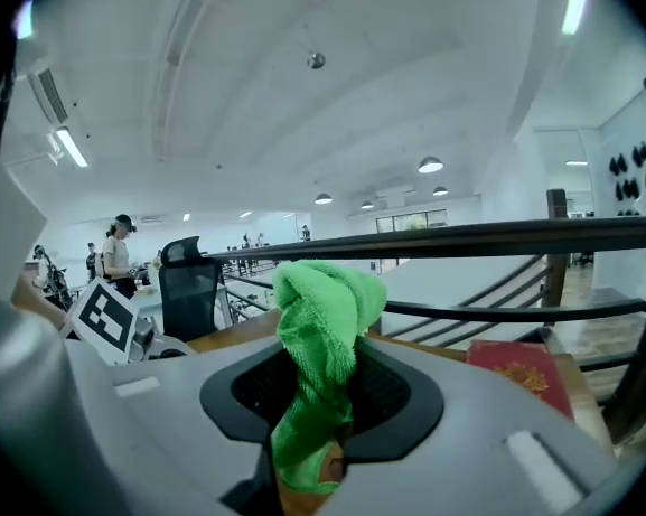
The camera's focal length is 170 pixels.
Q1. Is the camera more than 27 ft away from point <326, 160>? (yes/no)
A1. no

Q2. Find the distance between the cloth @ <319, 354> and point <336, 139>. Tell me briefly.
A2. roughly 14.3 ft

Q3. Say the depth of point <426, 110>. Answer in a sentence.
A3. Point <426, 110> sits about 7.4 ft away.

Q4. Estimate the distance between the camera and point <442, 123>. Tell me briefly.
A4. About 8.2 ft from the camera.

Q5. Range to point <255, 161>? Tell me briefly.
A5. 12.9 ft from the camera.

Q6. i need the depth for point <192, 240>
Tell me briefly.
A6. Around 2.8 ft.

